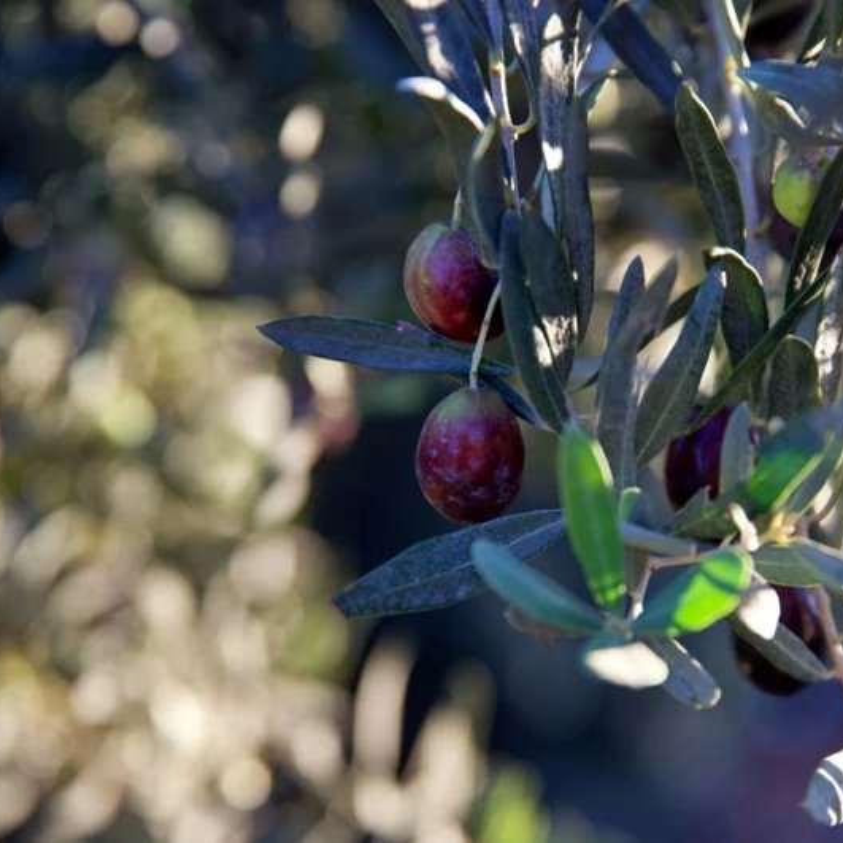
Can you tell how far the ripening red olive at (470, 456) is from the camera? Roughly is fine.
Roughly 13 inches from the viewpoint.
